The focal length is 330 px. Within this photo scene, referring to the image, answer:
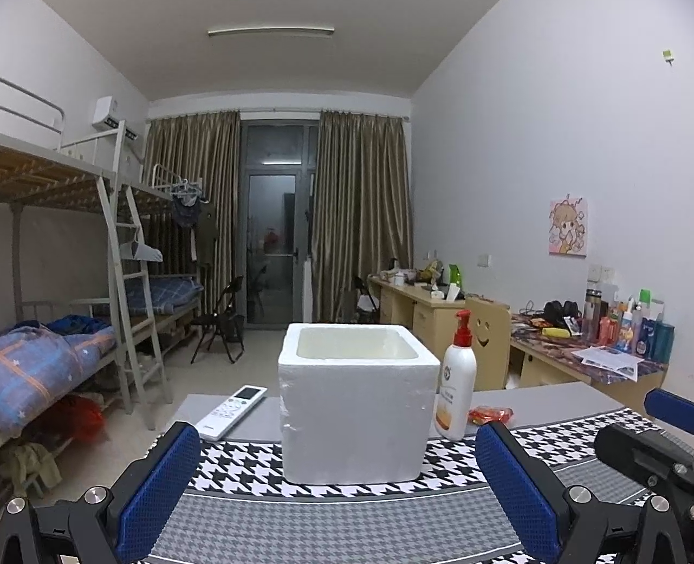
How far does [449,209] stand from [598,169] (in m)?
1.801

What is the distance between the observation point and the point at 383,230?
3986 millimetres

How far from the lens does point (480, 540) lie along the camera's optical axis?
242 mm

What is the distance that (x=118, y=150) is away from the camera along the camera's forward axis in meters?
1.548

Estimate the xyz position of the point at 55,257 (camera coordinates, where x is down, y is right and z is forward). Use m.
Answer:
(-0.311, -2.384, 1.970)

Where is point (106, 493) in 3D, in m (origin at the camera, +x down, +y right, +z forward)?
(0.051, -0.061, 0.055)

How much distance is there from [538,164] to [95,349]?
2682 mm

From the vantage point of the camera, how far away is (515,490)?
0.072 metres

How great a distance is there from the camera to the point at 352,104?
3841 millimetres

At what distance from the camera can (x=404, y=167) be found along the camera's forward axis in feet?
13.016

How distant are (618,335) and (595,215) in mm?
606

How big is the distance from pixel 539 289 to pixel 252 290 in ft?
10.607

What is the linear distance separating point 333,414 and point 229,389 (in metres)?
2.191

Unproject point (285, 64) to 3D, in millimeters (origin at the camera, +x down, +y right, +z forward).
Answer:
(-2472, -647, 3122)

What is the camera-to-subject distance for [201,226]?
329.7 cm

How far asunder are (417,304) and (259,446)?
6.283 ft

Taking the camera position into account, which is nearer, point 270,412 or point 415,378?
point 415,378

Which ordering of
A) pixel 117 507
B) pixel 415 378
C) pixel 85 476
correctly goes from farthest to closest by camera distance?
pixel 85 476 > pixel 415 378 > pixel 117 507

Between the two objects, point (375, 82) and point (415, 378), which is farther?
point (375, 82)

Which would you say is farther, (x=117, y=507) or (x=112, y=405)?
(x=112, y=405)

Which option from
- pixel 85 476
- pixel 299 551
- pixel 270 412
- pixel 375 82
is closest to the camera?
pixel 299 551

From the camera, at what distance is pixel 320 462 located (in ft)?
1.108

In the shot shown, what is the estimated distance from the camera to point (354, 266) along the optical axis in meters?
3.959
